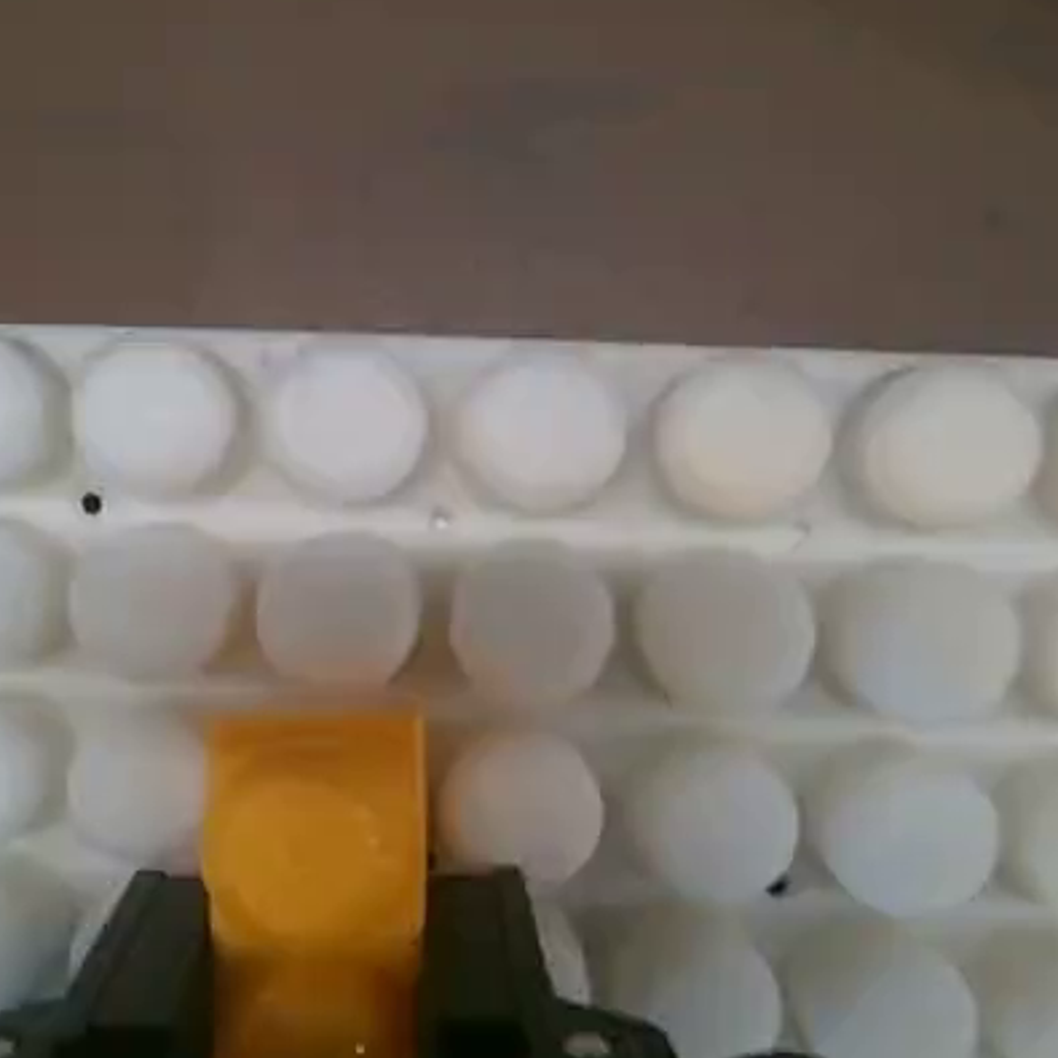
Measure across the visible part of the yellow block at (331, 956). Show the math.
Actual size ≈ 2.5 cm
Edge pixels: (215, 956), (419, 956)
Size in the image = 419 - 215 = 204 px
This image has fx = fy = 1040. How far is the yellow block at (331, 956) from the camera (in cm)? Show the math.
Depth = focal length × actual size / size in the image = 1040 × 2.5 / 204 = 12.7 cm
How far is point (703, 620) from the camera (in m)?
0.16
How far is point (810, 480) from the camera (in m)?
0.16
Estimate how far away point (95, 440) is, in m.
0.17
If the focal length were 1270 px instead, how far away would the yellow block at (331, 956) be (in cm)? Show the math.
Depth = focal length × actual size / size in the image = 1270 × 2.5 / 204 = 15.6 cm
